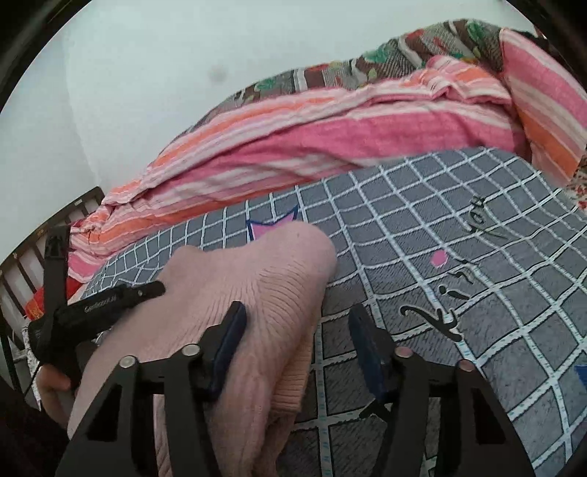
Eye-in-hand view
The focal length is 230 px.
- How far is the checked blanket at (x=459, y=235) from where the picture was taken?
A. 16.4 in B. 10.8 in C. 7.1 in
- C.
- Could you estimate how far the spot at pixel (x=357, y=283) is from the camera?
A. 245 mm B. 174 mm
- B.
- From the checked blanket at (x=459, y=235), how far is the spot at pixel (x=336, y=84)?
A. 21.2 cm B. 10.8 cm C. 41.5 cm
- C.
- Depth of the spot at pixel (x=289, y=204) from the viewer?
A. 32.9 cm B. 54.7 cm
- A.
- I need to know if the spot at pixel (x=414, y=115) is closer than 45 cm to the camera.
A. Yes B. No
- A.
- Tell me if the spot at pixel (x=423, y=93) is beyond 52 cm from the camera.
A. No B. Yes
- A.
